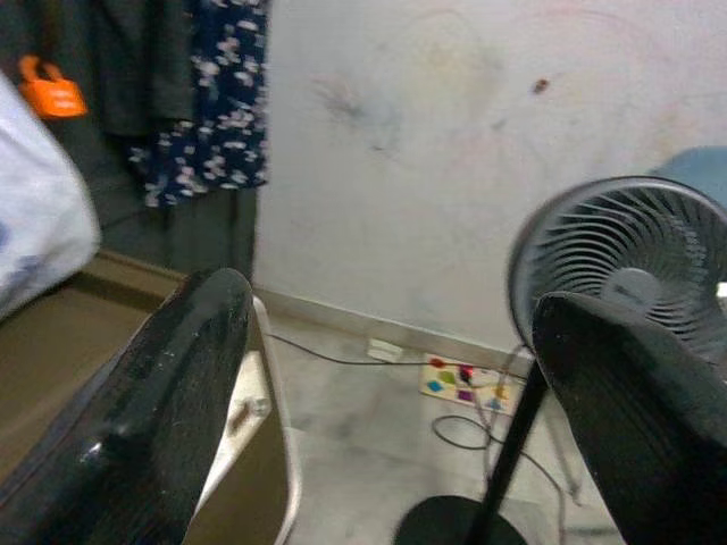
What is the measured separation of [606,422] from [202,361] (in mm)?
66

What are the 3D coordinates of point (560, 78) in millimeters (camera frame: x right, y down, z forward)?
(482, -476, 1122)

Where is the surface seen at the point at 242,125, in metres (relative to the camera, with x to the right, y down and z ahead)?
(-0.273, -0.328, 1.025)

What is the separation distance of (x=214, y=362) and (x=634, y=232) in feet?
1.774

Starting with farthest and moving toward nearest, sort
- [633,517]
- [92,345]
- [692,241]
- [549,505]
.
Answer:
[549,505]
[692,241]
[92,345]
[633,517]

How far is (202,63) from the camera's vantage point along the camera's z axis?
0.893 meters

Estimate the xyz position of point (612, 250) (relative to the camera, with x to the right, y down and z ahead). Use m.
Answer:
(0.278, -0.025, 0.511)

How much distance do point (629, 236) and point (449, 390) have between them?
2.911 ft

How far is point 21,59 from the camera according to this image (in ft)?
1.986

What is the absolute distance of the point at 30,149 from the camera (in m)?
0.292

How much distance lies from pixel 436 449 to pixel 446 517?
0.202 meters

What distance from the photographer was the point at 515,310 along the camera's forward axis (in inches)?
21.53

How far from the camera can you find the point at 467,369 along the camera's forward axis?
1.411 metres

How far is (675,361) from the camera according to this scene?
0.218ft

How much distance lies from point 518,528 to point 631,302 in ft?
2.160

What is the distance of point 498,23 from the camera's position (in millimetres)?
1102

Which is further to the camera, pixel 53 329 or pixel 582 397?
pixel 53 329

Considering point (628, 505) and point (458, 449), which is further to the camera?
point (458, 449)

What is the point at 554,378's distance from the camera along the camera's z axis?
9.5 cm

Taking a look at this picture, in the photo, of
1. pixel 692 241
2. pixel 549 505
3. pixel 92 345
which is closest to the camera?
pixel 92 345

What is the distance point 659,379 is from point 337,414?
115.0 centimetres

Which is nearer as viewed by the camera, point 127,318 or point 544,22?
point 127,318

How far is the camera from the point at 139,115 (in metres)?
0.765
